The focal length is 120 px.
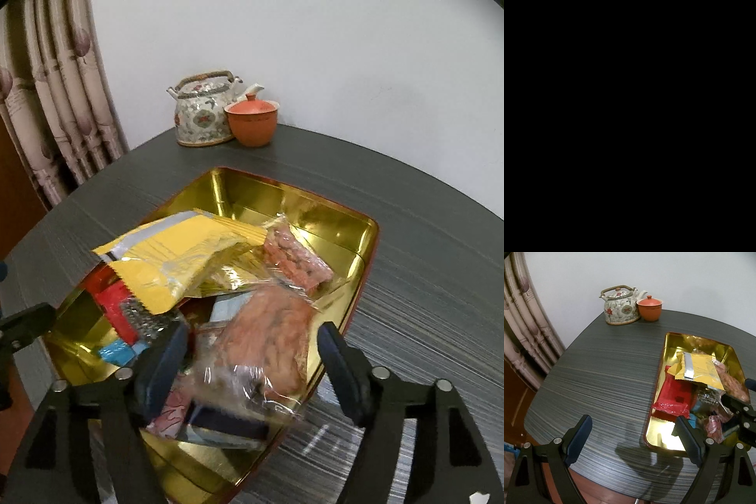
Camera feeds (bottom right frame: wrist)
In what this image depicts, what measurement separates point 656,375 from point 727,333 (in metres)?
0.368

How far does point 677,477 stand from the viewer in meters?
0.122

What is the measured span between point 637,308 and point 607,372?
0.864 ft

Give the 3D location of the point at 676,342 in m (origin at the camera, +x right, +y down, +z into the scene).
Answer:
(0.110, -0.085, 0.262)

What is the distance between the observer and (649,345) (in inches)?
11.78

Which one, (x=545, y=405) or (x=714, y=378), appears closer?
(x=714, y=378)

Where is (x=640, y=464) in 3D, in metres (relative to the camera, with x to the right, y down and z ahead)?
(0.015, 0.131, 0.145)

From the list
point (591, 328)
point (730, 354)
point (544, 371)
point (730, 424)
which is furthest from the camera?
point (544, 371)

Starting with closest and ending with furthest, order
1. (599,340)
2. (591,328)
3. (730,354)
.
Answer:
(730,354)
(599,340)
(591,328)

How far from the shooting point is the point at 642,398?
0.701ft

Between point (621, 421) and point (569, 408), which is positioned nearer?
point (621, 421)

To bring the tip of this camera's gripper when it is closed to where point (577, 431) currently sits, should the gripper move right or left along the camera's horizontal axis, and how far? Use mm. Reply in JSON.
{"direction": "left", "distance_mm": 43}

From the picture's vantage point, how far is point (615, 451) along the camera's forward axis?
6.39 inches

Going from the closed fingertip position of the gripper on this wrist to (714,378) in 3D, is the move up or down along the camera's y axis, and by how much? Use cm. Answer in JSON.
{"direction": "up", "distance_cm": 4.2}

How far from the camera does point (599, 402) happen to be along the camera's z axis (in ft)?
0.721

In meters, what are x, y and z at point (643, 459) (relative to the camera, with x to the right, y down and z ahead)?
(0.020, 0.124, 0.149)

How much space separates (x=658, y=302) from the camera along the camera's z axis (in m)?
0.325

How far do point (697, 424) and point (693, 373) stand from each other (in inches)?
3.04

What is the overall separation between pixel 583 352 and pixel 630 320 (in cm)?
19.0

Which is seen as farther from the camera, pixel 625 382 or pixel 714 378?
pixel 625 382

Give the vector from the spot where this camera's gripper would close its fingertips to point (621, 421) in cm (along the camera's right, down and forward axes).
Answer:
(-1.8, 3.2, 6.4)

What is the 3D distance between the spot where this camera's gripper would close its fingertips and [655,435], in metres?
0.073

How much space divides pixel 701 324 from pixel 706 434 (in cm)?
38.3

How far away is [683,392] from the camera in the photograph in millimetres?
183

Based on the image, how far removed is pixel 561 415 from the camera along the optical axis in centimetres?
21.1

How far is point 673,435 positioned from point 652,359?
0.560 feet

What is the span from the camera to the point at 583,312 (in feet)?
1.860
